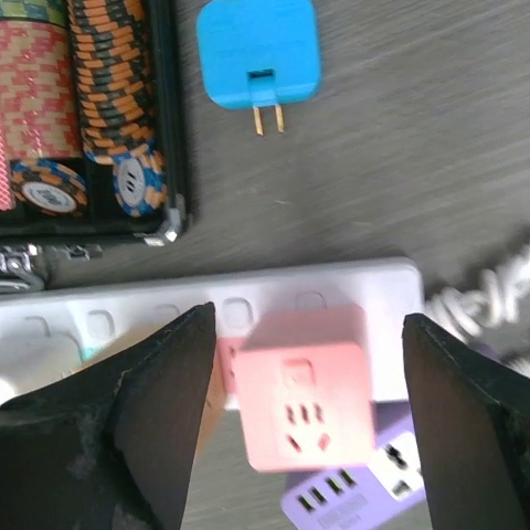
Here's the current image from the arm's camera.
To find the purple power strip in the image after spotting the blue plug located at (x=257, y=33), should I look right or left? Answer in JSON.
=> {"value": "right"}
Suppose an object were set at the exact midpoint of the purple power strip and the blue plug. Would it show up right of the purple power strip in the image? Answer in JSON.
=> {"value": "no"}
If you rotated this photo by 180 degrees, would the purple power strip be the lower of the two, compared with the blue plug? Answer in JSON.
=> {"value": "no"}
